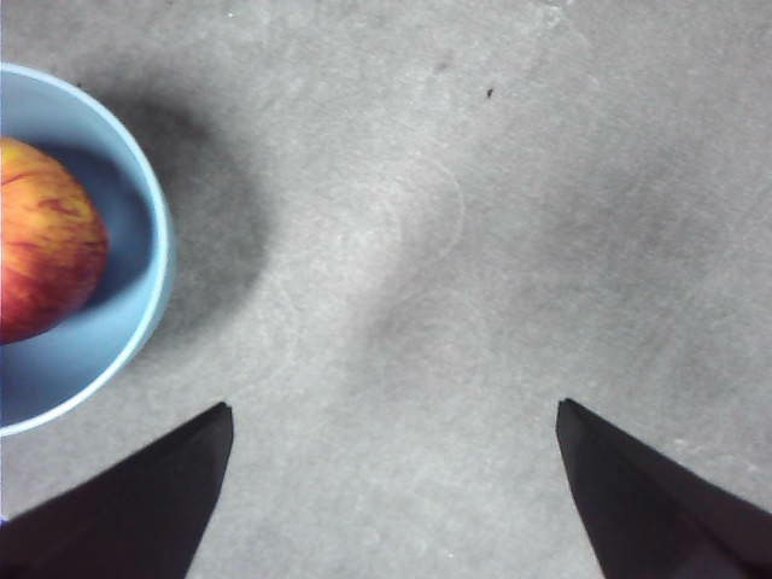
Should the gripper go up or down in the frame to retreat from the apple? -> down
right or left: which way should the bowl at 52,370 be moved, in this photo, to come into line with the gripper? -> right
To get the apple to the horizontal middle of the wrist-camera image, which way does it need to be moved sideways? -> right
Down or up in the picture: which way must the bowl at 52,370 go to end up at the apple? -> up
